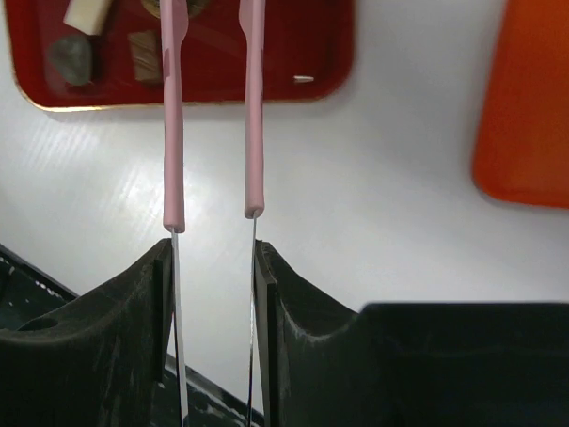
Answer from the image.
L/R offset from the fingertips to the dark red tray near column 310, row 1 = right by 57 mm
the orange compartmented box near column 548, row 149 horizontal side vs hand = right
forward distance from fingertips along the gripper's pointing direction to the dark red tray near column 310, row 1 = 190 mm
